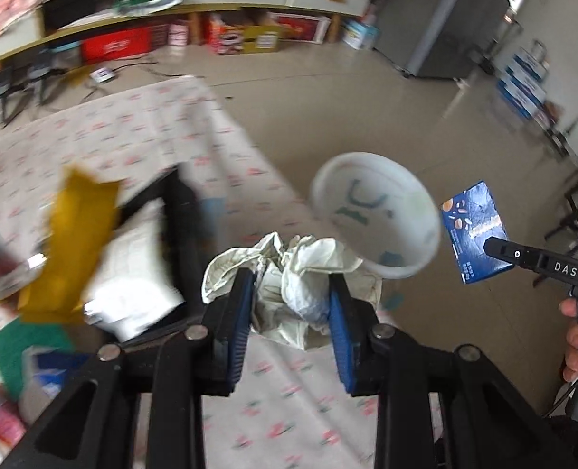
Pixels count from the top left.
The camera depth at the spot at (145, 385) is 67 millimeters.
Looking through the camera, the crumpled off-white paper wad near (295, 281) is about 111 millimeters away.
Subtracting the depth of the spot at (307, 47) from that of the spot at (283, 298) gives -1113 millimeters.
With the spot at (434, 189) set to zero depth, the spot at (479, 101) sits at 716 millimeters.
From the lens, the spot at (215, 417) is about 190 millimeters away.
